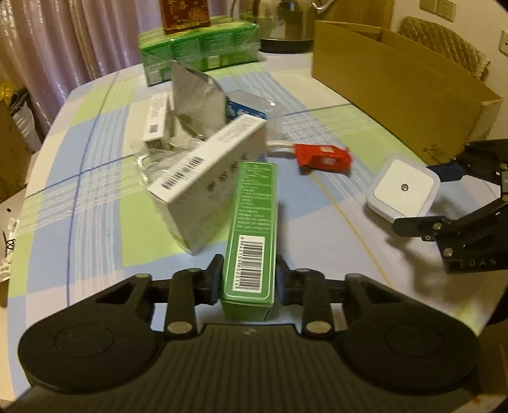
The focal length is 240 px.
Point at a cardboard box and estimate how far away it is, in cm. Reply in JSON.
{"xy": [396, 83], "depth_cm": 25.9}
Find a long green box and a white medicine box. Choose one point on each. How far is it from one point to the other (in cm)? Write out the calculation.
Long green box: at (254, 222), depth: about 14.6 cm
White medicine box: at (206, 177), depth: about 17.2 cm
Difference across the image: about 4.6 cm
Depth difference = 17.2 - 14.6 = 2.6 cm
Total distance = sqrt(difference across the image^2 + depth difference^2) = sqrt(4.6^2 + 2.6^2) = 5.3 cm
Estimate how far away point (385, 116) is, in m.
0.31
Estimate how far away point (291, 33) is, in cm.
50.9
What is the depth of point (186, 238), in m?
0.18
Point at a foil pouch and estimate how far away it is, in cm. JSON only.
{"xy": [197, 95], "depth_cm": 26.1}
